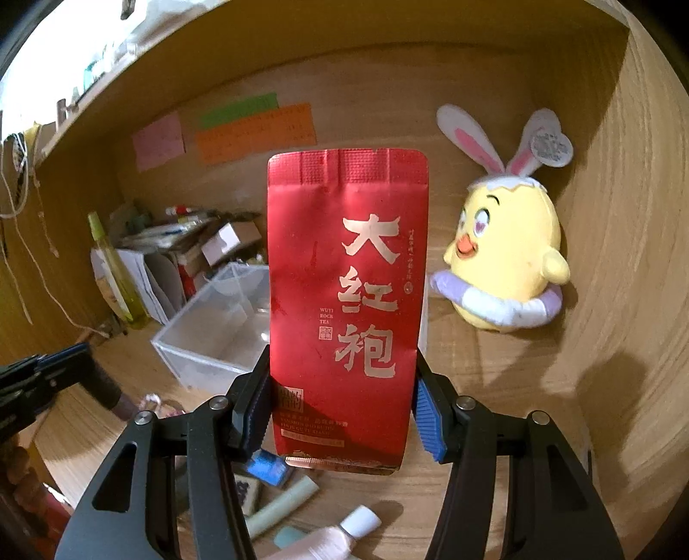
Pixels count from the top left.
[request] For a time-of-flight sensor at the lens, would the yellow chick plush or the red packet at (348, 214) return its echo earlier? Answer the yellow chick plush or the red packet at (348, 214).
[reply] the red packet
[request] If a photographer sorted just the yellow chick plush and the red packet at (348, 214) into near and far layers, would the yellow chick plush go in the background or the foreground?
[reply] the background
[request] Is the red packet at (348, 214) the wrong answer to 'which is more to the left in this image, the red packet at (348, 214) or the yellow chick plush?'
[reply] no
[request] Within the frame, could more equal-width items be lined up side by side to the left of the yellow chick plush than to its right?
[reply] yes
